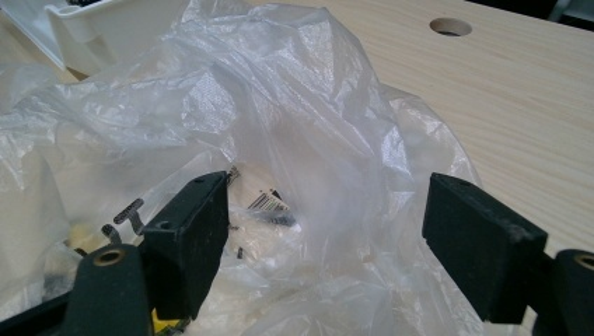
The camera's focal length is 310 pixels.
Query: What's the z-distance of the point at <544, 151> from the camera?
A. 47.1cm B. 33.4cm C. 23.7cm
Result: C
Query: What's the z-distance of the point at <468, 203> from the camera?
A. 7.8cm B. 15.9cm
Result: A
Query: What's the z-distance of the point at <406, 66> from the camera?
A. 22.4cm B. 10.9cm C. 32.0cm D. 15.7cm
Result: C
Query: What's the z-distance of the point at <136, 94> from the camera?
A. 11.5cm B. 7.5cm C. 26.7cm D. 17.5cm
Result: D
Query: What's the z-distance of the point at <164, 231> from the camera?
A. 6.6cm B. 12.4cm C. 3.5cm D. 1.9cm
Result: A
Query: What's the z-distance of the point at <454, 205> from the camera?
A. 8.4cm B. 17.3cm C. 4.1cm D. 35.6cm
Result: A
